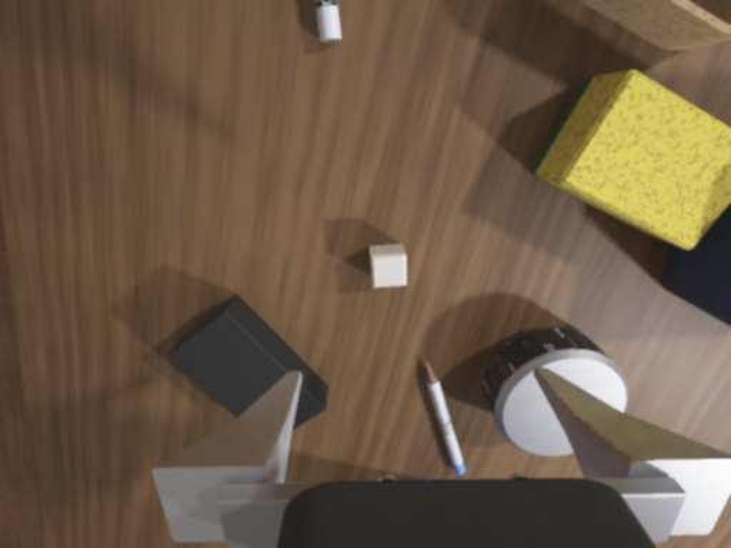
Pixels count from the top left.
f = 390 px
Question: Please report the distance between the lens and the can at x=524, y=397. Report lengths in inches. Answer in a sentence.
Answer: The can at x=524, y=397 has a depth from the camera of 9.6 inches.

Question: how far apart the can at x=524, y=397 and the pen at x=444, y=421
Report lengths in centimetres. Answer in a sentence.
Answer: The straight-line distance between the can at x=524, y=397 and the pen at x=444, y=421 is 6.5 centimetres.

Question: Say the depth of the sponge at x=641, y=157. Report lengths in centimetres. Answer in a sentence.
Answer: In camera coordinates, the sponge at x=641, y=157 has a depth of 18.8 centimetres.

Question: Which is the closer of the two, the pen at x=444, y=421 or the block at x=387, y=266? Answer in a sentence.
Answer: Looking at the pen at x=444, y=421 and the block at x=387, y=266, what sits nearer the lens is the block.

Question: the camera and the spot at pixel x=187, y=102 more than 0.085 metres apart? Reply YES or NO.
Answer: YES

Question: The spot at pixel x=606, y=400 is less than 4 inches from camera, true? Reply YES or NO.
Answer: NO

